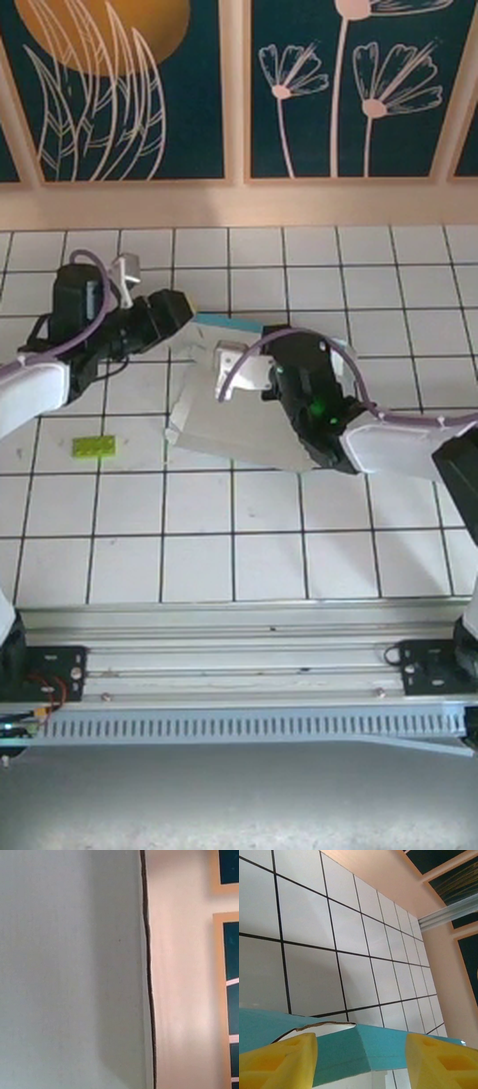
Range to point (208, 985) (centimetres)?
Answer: 43.1 centimeters.
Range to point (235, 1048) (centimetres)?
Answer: 43.4 centimeters.
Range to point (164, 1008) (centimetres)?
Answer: 46.0 centimeters.
